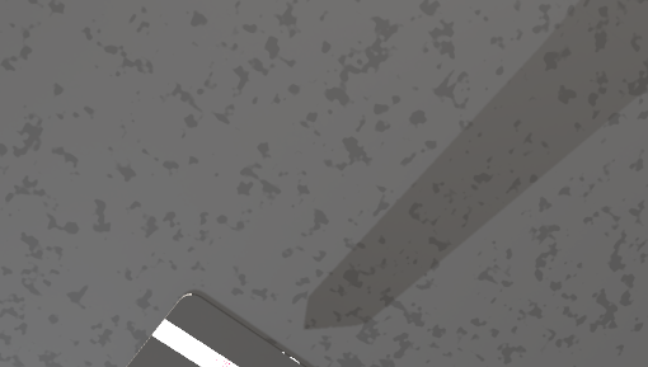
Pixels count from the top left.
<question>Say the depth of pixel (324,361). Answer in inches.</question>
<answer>4.7</answer>
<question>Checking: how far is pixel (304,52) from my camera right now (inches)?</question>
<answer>4.0</answer>
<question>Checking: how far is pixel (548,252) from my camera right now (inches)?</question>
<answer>4.6</answer>
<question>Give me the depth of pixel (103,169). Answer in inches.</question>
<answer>4.0</answer>
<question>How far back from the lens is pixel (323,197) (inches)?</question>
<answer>4.3</answer>
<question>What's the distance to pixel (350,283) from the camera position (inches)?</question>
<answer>4.5</answer>
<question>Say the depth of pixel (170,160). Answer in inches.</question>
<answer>4.1</answer>
